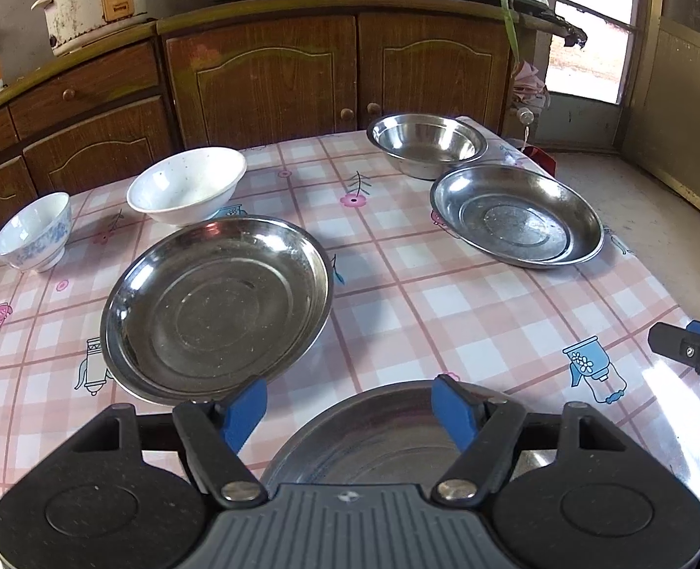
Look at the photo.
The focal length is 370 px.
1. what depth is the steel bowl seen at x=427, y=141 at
Approx. 0.516 m
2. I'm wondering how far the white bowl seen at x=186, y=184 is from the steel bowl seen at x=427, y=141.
Approx. 0.352 m
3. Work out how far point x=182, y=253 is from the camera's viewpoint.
Approx. 0.344 m
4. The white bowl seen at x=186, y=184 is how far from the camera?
Approx. 0.442 m
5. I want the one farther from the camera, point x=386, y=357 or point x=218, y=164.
Point x=218, y=164
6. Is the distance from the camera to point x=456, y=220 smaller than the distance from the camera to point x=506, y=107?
Yes
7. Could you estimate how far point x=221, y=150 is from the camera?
Approx. 0.435 m
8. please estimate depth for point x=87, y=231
Approx. 0.411 m
